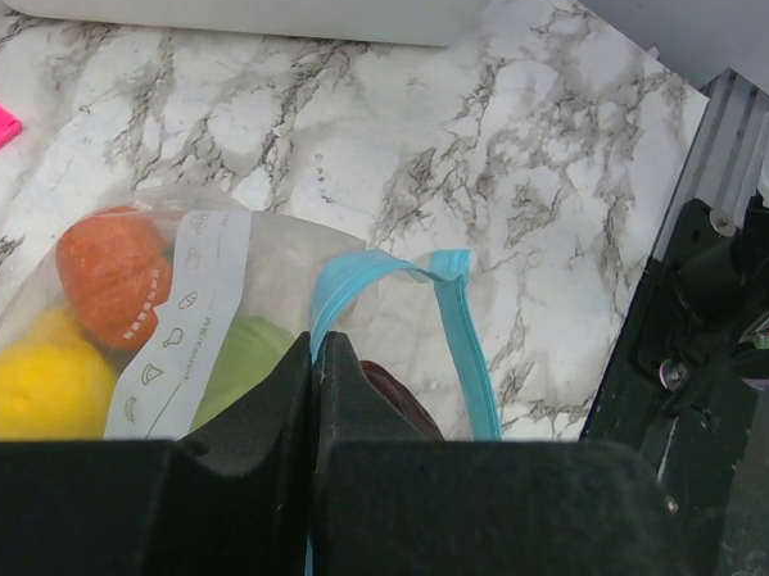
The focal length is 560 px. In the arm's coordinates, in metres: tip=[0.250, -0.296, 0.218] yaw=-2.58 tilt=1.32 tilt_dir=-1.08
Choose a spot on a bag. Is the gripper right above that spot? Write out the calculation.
Bag: at (82, 382)
Where the gripper would land: (237, 445)
Gap right in the picture ~ -0.078 m
Gap up in the picture ~ 0.015 m
Picture right, in the arm's axes = (cos(yaw), sin(yaw)) = (cos(-2.58), sin(-2.58)) = (-0.846, -0.533)
Picture up, in the arm's axes = (-sin(yaw), cos(yaw)) = (0.533, -0.846)
Move = gap right * picture right + gap up * picture up = -0.078 * (-0.846, -0.533) + 0.015 * (0.533, -0.846) = (0.074, 0.029) m
Goal = tip + move = (0.250, -0.296) + (0.074, 0.029) = (0.324, -0.267) m
Distance to move = sqrt(0.074**2 + 0.029**2) = 0.079 m
Lined up (within 0.02 m)? 0.079 >= 0.02, so no
